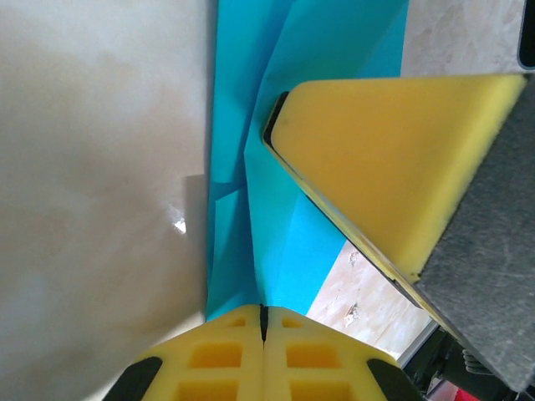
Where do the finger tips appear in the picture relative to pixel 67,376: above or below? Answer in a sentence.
In the picture, the finger tips are above pixel 67,376.
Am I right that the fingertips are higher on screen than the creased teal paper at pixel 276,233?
No.
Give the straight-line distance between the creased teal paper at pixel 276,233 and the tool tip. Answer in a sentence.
From the fingertips, the distance to the creased teal paper at pixel 276,233 comes to 1.1 inches.
